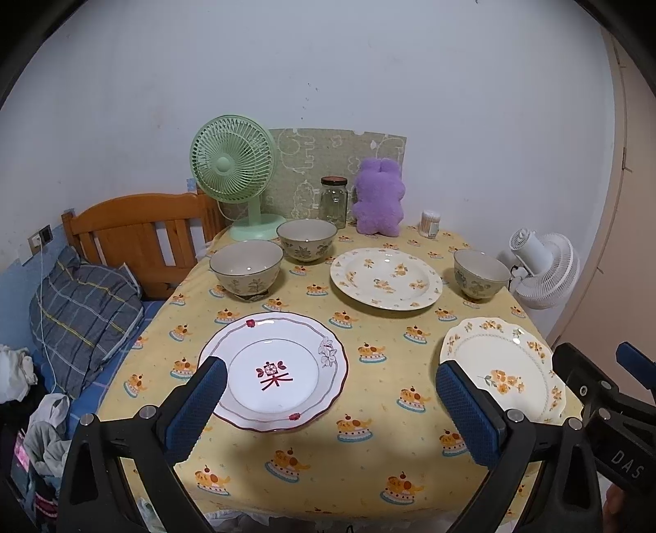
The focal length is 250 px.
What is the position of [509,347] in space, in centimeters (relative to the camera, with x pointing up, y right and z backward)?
(-9.5, 28.1, -31.5)

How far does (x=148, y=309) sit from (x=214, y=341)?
0.74 metres

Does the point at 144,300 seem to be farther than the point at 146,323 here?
Yes

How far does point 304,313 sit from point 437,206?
0.58 m

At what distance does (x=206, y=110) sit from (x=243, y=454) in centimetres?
83.2

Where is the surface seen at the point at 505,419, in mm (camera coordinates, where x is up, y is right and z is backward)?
(-45, 59, -61)

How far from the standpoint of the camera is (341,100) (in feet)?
1.83

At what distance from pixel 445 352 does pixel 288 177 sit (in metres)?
0.63

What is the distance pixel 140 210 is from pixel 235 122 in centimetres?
56.8

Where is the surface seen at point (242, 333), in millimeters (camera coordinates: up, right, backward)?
(-64, -119, -320)

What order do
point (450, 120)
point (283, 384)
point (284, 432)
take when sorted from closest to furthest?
1. point (284, 432)
2. point (283, 384)
3. point (450, 120)

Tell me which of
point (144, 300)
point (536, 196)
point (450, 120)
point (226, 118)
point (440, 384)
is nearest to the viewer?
point (440, 384)

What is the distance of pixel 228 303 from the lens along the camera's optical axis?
1.327 feet

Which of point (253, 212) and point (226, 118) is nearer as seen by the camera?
point (226, 118)

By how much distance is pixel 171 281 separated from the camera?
870mm

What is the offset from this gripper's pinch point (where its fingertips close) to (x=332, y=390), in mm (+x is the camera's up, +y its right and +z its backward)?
(-74, 2, -117)

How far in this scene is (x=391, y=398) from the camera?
272mm

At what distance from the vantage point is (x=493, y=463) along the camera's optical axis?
0.174 ft

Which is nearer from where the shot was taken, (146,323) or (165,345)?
(165,345)

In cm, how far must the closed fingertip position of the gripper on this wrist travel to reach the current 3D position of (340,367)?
15.4

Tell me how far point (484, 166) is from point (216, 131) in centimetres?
76.8

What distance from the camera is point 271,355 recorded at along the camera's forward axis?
313 mm

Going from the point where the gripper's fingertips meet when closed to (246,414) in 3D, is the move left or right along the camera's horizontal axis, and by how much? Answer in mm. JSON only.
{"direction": "left", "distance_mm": 87}

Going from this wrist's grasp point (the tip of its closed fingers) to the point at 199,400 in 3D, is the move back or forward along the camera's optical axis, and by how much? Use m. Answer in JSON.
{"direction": "back", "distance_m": 0.052}

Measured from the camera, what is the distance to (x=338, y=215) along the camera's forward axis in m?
0.66

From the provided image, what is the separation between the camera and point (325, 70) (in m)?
0.51

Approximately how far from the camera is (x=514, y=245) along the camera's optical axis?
25.32 inches
